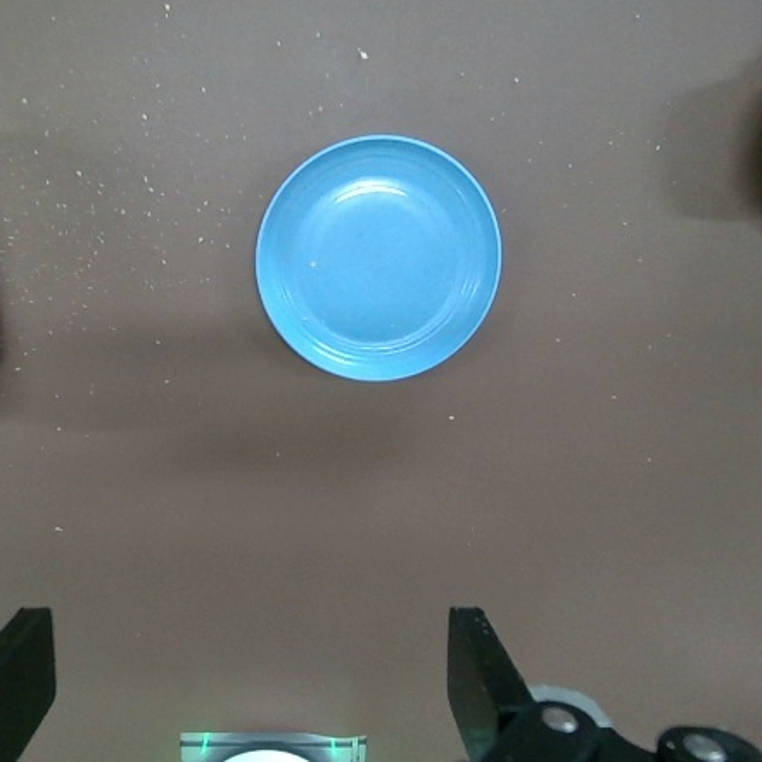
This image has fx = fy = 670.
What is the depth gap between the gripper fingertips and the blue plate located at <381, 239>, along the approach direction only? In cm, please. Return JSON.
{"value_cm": 40.0}
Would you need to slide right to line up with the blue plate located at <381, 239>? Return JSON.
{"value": true}
